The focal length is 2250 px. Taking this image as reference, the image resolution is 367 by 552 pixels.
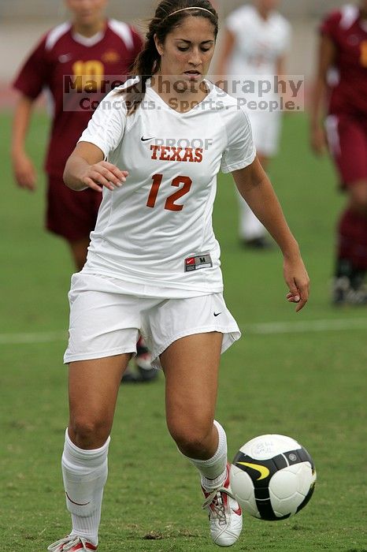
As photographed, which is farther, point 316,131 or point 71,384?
point 316,131

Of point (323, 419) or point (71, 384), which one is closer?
point (71, 384)

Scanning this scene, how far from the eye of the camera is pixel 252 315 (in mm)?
18937

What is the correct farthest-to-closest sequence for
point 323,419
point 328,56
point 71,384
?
point 328,56
point 323,419
point 71,384

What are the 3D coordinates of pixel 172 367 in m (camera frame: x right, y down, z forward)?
(-0.04, 0.35, 8.69)

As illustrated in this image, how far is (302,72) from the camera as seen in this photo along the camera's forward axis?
195 ft

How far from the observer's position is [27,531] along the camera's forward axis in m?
9.12

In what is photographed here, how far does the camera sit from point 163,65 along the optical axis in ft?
28.9

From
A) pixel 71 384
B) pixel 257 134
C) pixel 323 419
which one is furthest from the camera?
pixel 257 134

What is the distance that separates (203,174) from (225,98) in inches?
17.7

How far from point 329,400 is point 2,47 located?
5233 centimetres

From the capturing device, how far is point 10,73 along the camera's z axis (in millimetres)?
63094

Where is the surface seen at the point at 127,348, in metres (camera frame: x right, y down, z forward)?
(-0.21, 0.28, 8.61)

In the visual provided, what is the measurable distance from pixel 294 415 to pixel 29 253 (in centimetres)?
1290

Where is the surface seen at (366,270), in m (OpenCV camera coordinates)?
(1.59, -0.04, 19.58)

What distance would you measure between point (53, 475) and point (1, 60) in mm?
53959

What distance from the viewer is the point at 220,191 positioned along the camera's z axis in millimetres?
33781

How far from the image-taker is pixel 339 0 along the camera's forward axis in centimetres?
7037

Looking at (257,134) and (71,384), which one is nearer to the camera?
(71,384)

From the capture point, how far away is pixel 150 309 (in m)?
8.82

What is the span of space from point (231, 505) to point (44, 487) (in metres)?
1.57

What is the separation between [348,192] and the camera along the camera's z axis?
19.3 m

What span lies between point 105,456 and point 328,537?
3.34ft
